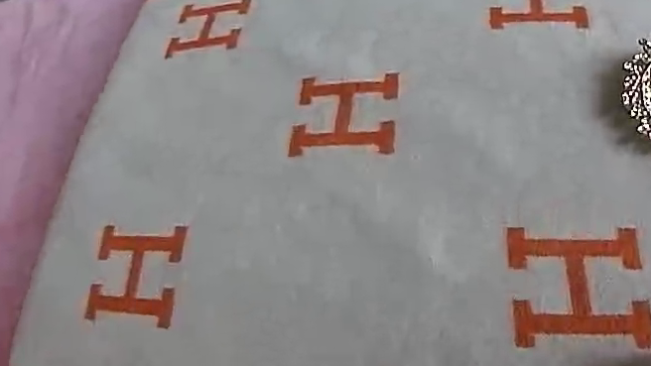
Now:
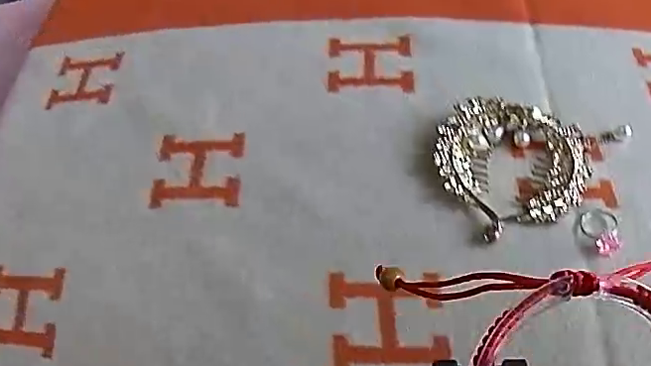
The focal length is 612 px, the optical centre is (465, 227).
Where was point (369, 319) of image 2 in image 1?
[556, 282]
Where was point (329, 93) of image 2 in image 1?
[493, 30]
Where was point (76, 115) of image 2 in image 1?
[200, 62]
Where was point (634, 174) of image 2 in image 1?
out of view
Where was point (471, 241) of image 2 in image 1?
out of view
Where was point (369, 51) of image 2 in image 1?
out of view
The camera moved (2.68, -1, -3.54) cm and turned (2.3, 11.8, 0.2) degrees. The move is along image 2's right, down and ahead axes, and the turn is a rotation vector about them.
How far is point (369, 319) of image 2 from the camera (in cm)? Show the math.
In image 1: (556, 282)
Lens distortion: small
Corrected for the turn = (556, 282) rotated by (-2.3, -11.8, -0.2) degrees = (430, 306)
Disparity in x = 430 - 369 = 61 px
Pixels from centre = 430 - 465 = -35 px
Depth = (focal length * move right - pixels from centre * move ahead) / disparity = (612 * 2.68 - (-35) * (-3.54)) / 61 = (1640.16 - 123.9) / 61 = 1516.26 / 61 = 24.9 cm
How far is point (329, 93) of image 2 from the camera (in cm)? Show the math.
In image 1: (493, 30)
Lens distortion: too large to triangulate
Depth by eye: about 30.4 cm
